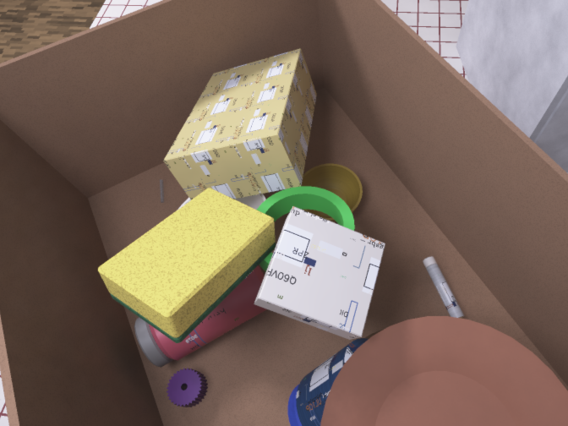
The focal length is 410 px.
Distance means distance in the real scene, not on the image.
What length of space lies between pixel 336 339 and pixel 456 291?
0.15 meters

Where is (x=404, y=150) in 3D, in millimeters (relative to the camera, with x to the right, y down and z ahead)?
(149, -78, 492)

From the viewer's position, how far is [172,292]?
0.28 meters

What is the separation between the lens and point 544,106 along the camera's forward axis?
0.42 metres

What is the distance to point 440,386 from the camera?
29.3 cm

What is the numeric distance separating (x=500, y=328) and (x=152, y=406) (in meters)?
0.39

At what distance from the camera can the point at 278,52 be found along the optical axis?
1.818ft

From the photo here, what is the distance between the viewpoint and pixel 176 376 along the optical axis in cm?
44.6

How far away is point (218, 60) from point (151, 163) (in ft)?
0.60

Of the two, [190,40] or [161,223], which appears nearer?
[161,223]

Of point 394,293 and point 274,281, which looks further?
point 394,293

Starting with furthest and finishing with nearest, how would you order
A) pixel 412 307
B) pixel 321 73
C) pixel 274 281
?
pixel 321 73
pixel 412 307
pixel 274 281

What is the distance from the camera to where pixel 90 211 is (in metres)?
0.59

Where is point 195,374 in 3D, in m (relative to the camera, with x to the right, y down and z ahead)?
(-0.093, 0.173, 0.444)

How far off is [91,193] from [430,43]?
1.912 feet

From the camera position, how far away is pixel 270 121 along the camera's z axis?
0.38m

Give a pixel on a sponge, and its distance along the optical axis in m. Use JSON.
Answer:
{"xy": [189, 262], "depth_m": 0.301}

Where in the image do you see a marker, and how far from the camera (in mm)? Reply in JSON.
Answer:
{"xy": [443, 288], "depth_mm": 456}

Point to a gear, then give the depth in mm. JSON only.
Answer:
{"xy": [187, 388], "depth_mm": 439}

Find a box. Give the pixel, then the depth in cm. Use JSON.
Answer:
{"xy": [248, 129], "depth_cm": 38.3}

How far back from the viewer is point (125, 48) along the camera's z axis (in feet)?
1.50
